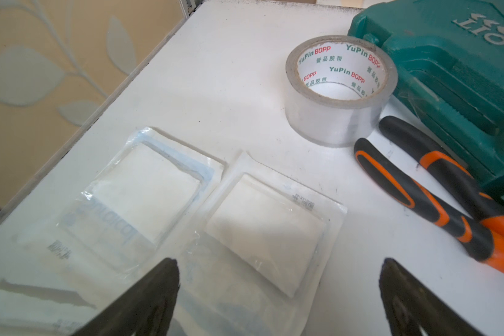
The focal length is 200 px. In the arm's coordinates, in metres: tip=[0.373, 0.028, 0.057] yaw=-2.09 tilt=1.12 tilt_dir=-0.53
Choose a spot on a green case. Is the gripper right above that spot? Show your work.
Green case: pixel (494, 81)
Spot straight below the gripper: (278, 281)
Offset right in the image ≈ 0.165 m
Offset up in the image ≈ 0.115 m
Image right, in the arm's axes = (cos(yaw), sin(yaw)) = (cos(-2.09), sin(-2.09)) = (-0.496, -0.868)
Image up, in the arm's axes = (-sin(yaw), cos(yaw)) = (0.868, -0.496)
Move = offset right × image right + offset up × image up = 0.165 × (-0.496, -0.868) + 0.115 × (0.868, -0.496) = (0.018, -0.200) m
Goal = tip + move = (0.373, 0.028) + (0.018, -0.200) = (0.391, -0.172) m
Length of the move = √(0.018² + (-0.200)²) = 0.201 m
Lined up (within 0.02 m)? 0.201 ≥ 0.02, so no
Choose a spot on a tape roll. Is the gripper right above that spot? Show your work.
Tape roll: pixel (339, 90)
Spot straight below the gripper: (278, 281)
Offset right in the image ≈ 0.068 m
Offset up in the image ≈ 0.170 m
Image right, in the arm's axes = (cos(yaw), sin(yaw)) = (cos(-2.09), sin(-2.09)) = (-0.496, -0.868)
Image up, in the arm's axes = (-sin(yaw), cos(yaw)) = (0.868, -0.496)
Move = offset right × image right + offset up × image up = 0.068 × (-0.496, -0.868) + 0.170 × (0.868, -0.496) = (0.114, -0.143) m
Goal = tip + move = (0.373, 0.028) + (0.114, -0.143) = (0.487, -0.115) m
Length of the move = √(0.114² + (-0.143)²) = 0.183 m
Lined up (within 0.02 m)? 0.183 ≥ 0.02, so no
